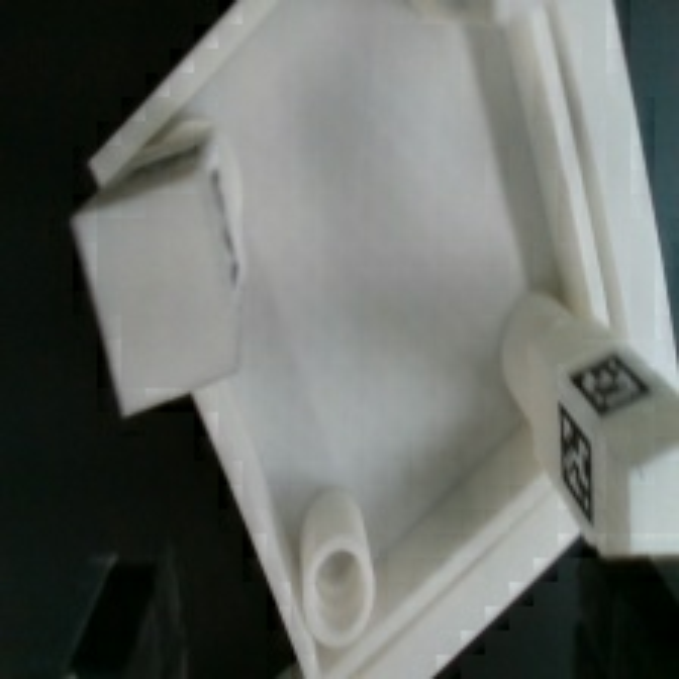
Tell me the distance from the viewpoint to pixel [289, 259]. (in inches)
~8.4 inches
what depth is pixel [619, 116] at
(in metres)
~0.198 metres
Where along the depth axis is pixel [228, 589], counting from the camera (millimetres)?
~243 millimetres
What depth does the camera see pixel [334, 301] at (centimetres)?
~21.9 centimetres
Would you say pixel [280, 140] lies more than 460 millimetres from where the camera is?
No
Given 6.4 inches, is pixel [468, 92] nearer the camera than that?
No
